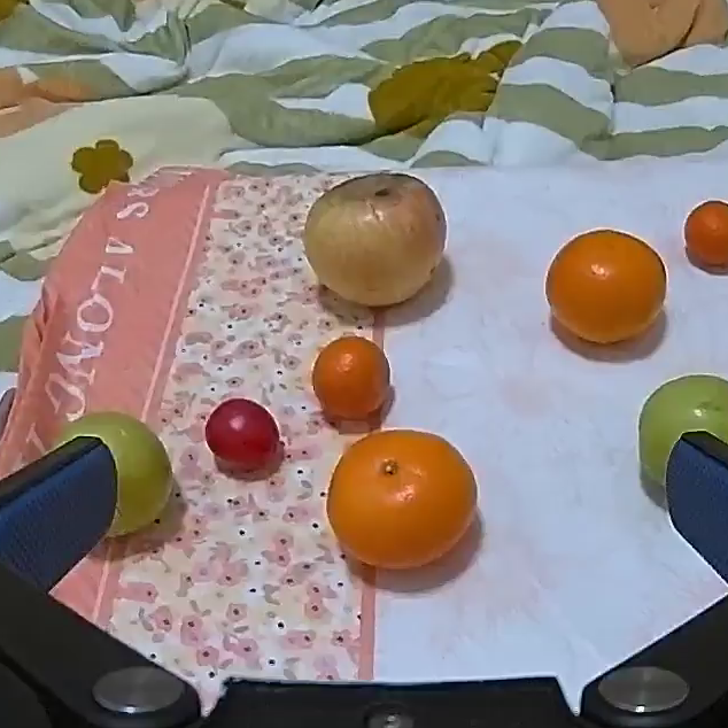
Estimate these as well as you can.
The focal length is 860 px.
How do I get the large orange near (403,493) to the location of the small green apple near (141,462)? Answer in camera directions: left/right, up/down, forward/back.
a: left: 4.3 inches / up: 0.2 inches / forward: 0.8 inches
b: right: 4.3 inches / up: 0.2 inches / forward: 0.8 inches
a

Is the large orange near (403,493) skinnier than 1.2 inches?
a: No
b: Yes
a

